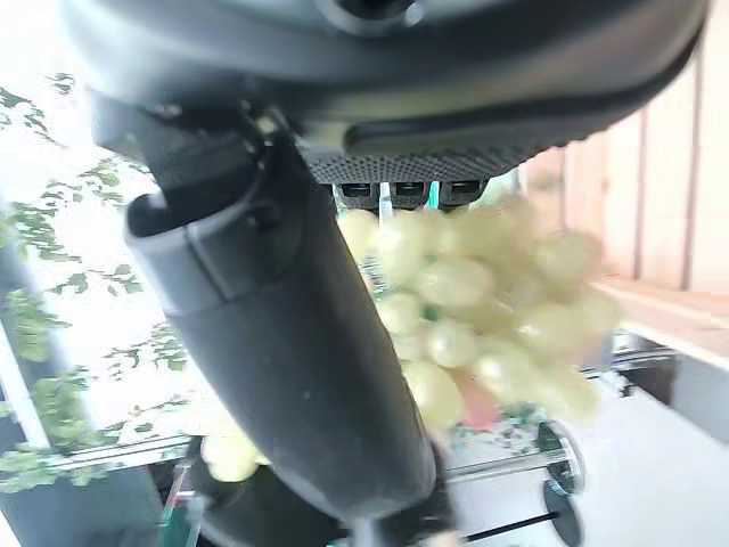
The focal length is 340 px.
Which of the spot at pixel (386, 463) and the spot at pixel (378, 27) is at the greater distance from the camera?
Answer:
the spot at pixel (386, 463)
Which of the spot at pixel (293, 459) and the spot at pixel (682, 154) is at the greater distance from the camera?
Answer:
the spot at pixel (682, 154)
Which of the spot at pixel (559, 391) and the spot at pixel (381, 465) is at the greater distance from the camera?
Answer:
the spot at pixel (559, 391)
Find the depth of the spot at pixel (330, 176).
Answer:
88 mm
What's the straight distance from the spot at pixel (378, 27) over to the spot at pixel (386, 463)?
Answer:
88 mm
